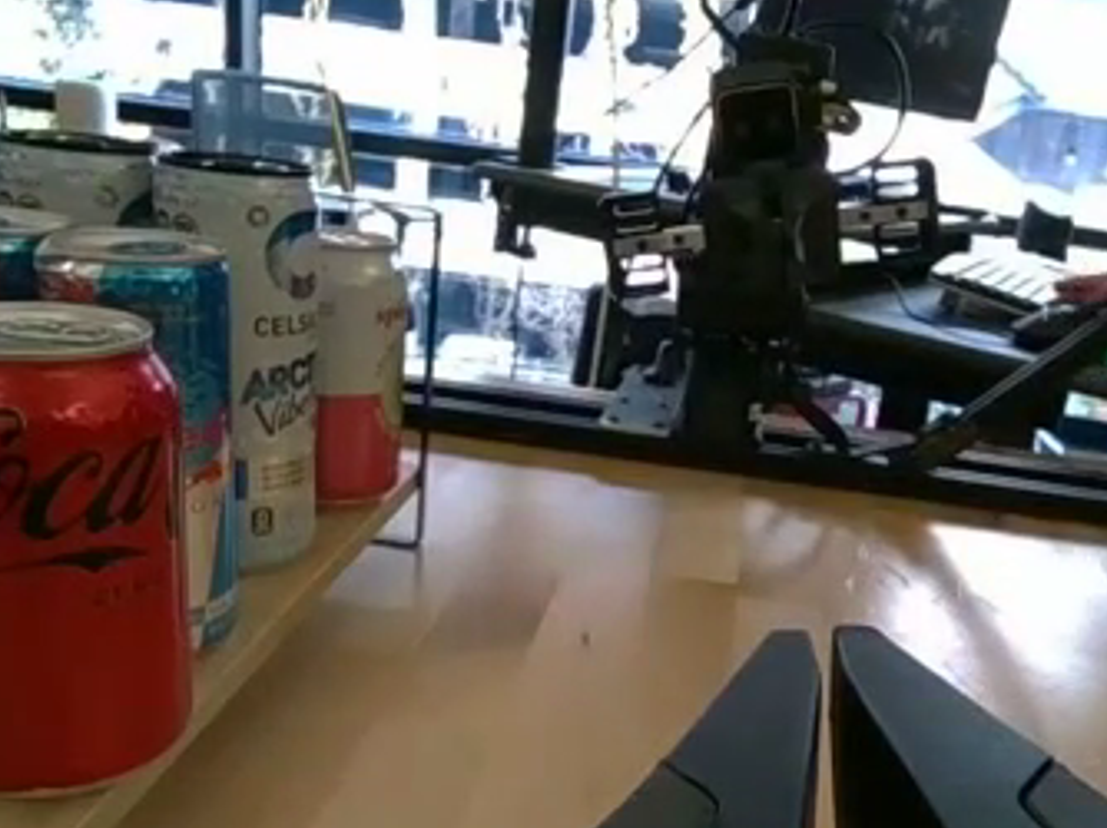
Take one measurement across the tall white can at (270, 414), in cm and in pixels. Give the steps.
Actual span ≈ 15.7 cm
Endpoints: (227, 155), (294, 557)
Span in the image = sqrt((294 - 227)^2 + (557 - 155)^2) = 408 px
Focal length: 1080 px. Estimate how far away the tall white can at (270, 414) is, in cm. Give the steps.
Distance from the camera = focal length * actual span / span in the image = 1080 * 15.7 / 408 = 41.6 cm
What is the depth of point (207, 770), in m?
0.374
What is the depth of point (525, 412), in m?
0.779
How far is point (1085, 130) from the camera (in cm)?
321.9
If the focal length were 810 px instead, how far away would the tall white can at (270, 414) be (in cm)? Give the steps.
Distance from the camera = focal length * actual span / span in the image = 810 * 15.7 / 408 = 31.2 cm
